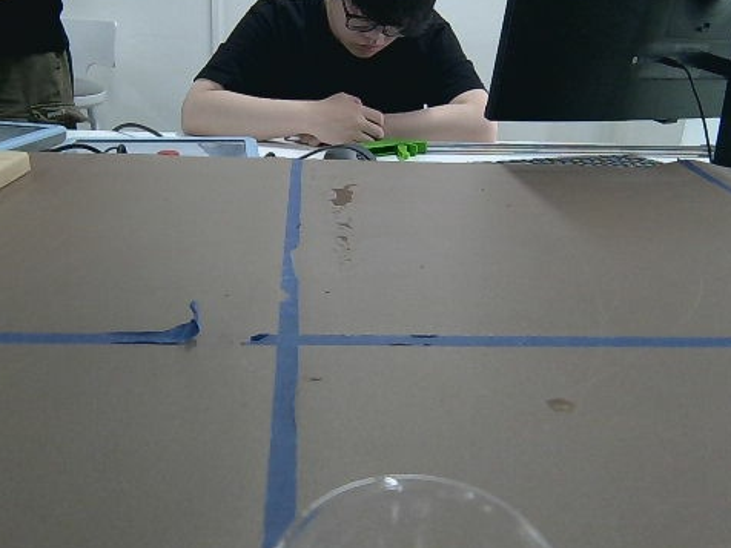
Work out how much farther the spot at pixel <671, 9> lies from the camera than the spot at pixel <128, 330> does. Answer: The spot at pixel <671, 9> is 18 inches farther back.
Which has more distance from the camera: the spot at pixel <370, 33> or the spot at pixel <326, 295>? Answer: The spot at pixel <370, 33> is further.
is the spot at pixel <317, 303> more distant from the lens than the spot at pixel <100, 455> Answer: yes
